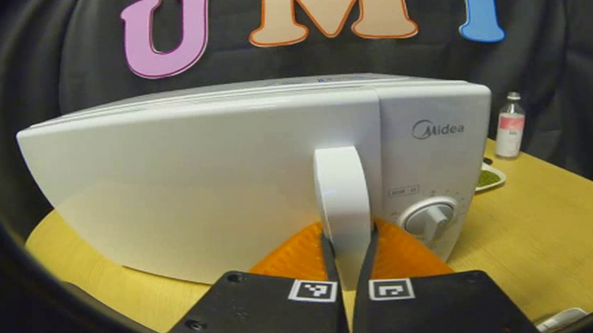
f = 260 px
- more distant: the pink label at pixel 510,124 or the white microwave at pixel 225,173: The pink label
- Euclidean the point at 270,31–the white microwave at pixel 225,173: 17.8 inches
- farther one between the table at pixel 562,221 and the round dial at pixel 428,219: The table
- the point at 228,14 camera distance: 17.8 inches
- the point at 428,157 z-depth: 5.2 inches
